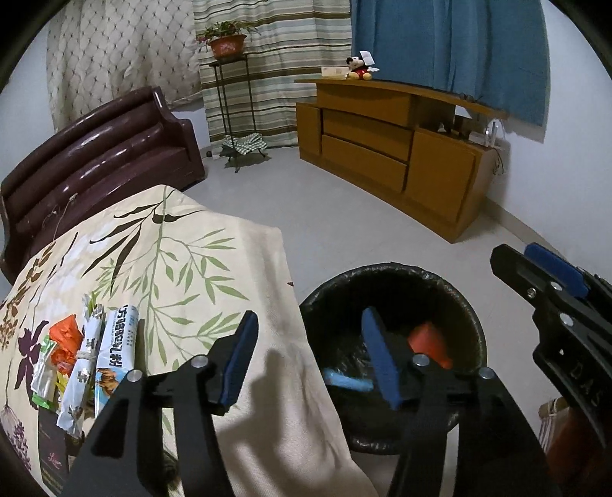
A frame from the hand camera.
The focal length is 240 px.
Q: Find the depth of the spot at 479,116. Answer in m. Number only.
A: 0.952
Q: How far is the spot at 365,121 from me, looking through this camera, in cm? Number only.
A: 108.9
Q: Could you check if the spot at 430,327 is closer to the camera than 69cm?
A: Yes.
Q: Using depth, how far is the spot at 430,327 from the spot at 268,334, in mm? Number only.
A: 270
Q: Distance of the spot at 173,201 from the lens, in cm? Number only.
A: 33.6
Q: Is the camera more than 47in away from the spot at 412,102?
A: No.
